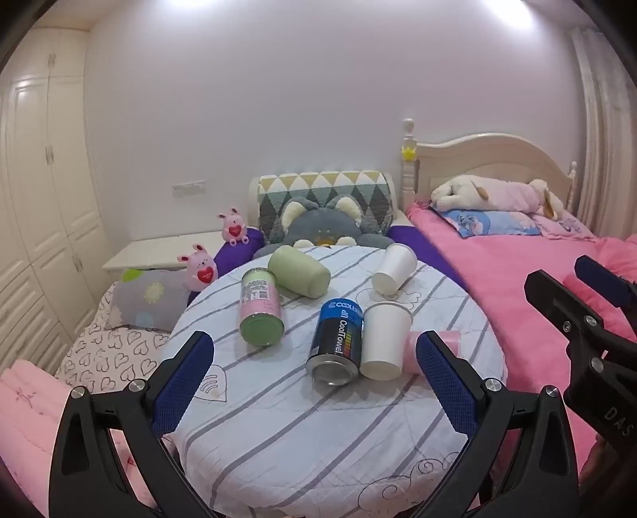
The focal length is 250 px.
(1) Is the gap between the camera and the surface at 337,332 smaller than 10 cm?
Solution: No
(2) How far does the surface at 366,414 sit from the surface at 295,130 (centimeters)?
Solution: 127.3 cm
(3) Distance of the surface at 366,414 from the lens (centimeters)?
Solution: 24.1 cm
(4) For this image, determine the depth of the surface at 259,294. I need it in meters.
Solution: 0.362 m
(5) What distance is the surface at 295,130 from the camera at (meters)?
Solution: 1.157 m
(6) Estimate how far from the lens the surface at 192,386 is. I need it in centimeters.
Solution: 8.3 cm
